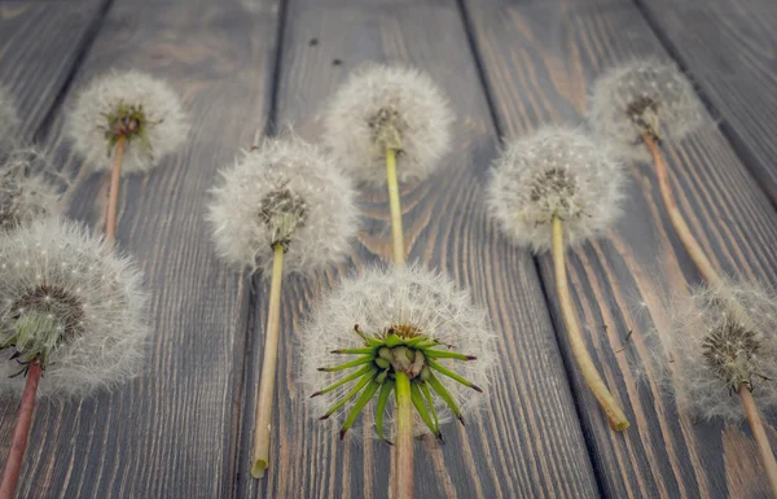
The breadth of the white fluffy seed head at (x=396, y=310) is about 4 centimetres.
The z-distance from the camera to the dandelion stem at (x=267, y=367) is 18 centimetres.
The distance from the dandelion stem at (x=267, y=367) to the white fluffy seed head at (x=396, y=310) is 4 centimetres.
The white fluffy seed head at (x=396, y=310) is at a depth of 17 centimetres.
